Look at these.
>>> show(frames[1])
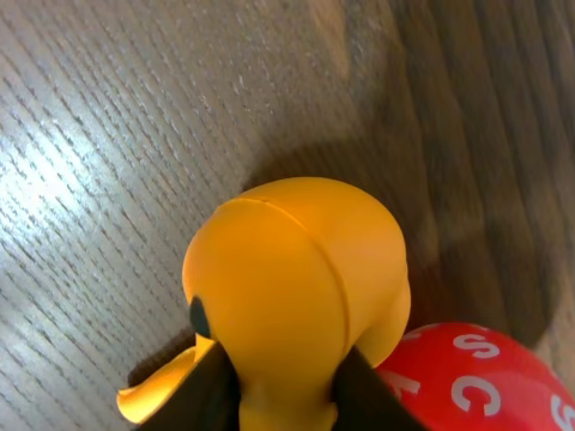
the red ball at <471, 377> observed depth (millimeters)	108
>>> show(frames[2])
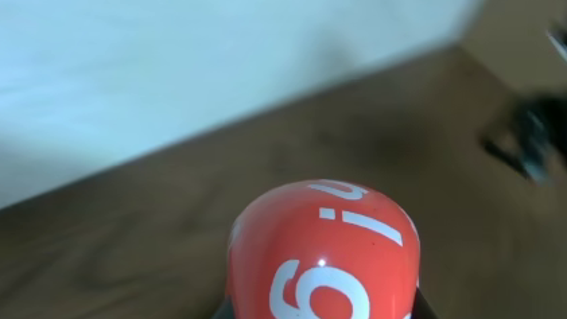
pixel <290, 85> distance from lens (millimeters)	619
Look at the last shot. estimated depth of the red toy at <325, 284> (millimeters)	69
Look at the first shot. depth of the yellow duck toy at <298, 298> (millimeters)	77
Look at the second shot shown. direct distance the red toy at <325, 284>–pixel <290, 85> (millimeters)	565
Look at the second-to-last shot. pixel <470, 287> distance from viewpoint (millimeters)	150
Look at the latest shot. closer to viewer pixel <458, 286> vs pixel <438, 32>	pixel <458, 286>
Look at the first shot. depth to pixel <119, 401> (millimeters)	134
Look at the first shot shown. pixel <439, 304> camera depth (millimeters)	150
